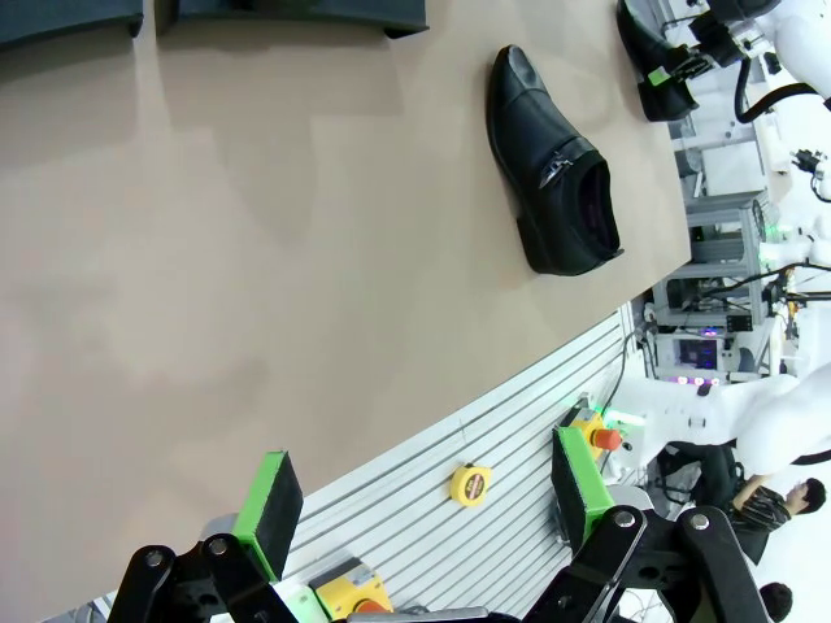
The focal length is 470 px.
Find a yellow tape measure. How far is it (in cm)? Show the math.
Position in the image: (470, 484)
Opposite edges: (465, 507), (472, 464)
Apparent size = sqrt((472 - 465)^2 + (507 - 464)^2) = 44 px
Actual size: about 6.3 cm
Depth = focal length * actual size / apparent size = 470 * 6.3 / 44 = 67.3 cm
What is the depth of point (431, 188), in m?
0.439
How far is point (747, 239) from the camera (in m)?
1.967
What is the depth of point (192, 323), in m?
0.307
